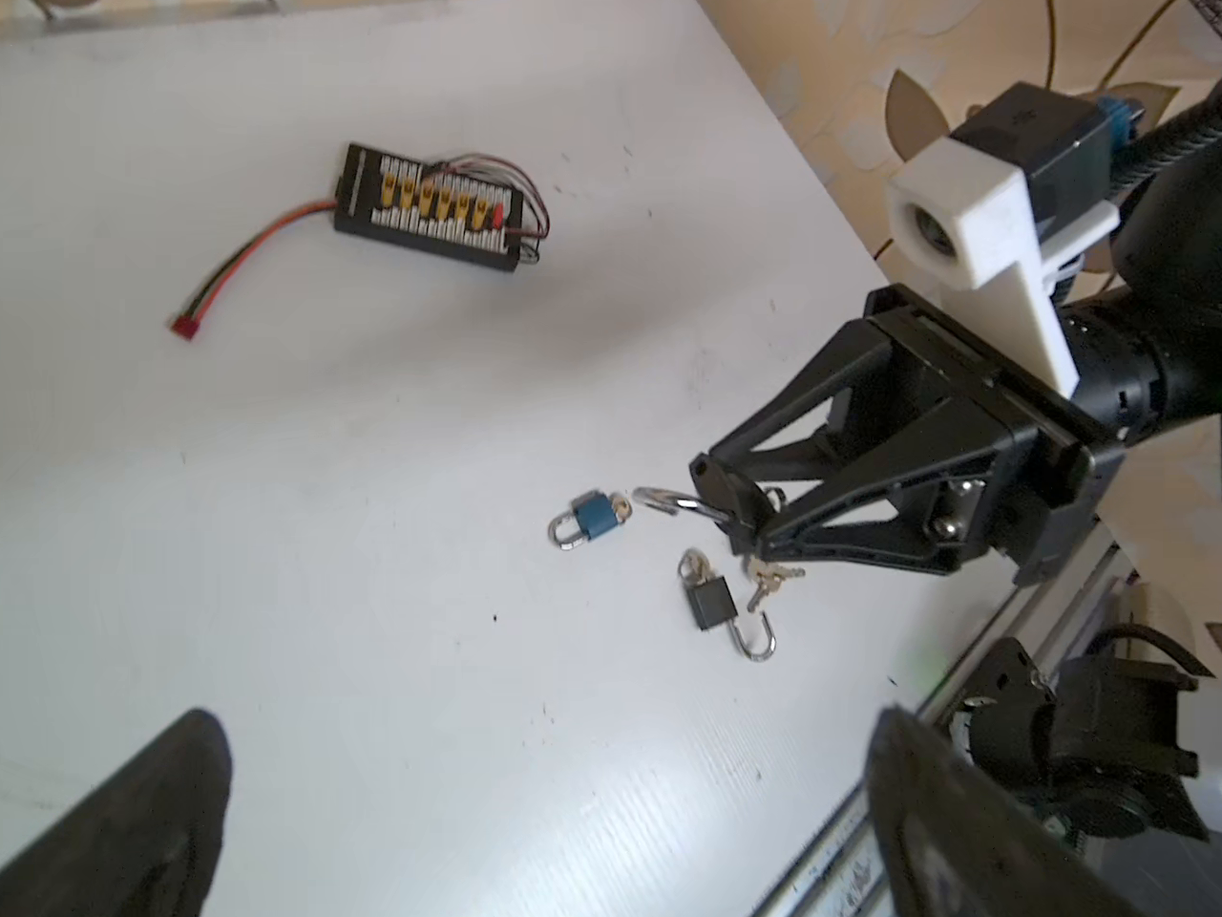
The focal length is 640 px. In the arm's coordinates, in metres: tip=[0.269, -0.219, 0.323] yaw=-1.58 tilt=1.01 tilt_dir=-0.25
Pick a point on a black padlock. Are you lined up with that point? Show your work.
Black padlock: at (708, 595)
Where the gripper would land if it went straight down: (342, 757)
Gap right in the image ~ 0.237 m
Gap up in the image ~ 0.091 m
Image right, in the arm's axes = (cos(yaw), sin(yaw)) = (cos(-1.58), sin(-1.58)) = (-0.009, -1.000)
Image up, in the arm's axes = (-sin(yaw), cos(yaw)) = (1.000, -0.009)
Move = gap right * image right + gap up * image up = 0.237 * (-0.009, -1.000) + 0.091 * (1.000, -0.009) = (0.089, -0.238) m
New position = tip + move = (0.269, -0.219) + (0.089, -0.238) = (0.358, -0.457) m
Length of the move = sqrt(0.089**2 + (-0.238)**2) = 0.254 m
Lined up (within 0.02 m)? 0.254 >= 0.02, so no
